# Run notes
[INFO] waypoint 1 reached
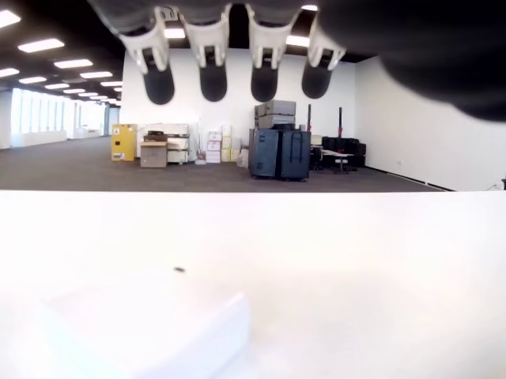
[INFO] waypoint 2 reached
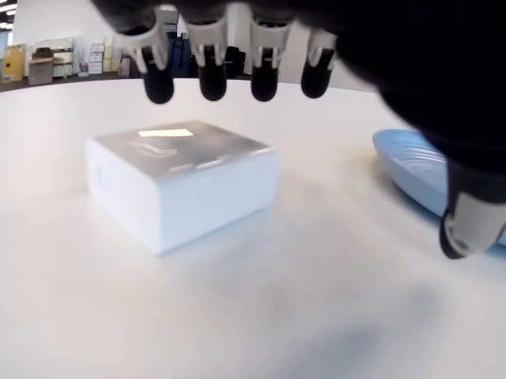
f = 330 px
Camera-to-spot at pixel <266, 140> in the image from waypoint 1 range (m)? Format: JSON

{"result_m": 4.75}

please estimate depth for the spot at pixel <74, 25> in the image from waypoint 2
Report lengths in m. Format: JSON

{"result_m": 4.51}

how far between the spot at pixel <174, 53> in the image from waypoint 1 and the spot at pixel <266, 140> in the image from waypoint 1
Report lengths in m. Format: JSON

{"result_m": 2.53}

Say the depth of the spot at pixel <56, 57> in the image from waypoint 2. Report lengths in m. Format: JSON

{"result_m": 4.41}

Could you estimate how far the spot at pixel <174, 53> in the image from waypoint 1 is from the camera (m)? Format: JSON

{"result_m": 5.52}

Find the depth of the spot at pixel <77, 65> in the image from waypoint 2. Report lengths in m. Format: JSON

{"result_m": 4.86}

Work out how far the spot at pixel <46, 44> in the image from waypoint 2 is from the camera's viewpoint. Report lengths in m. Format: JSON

{"result_m": 4.25}

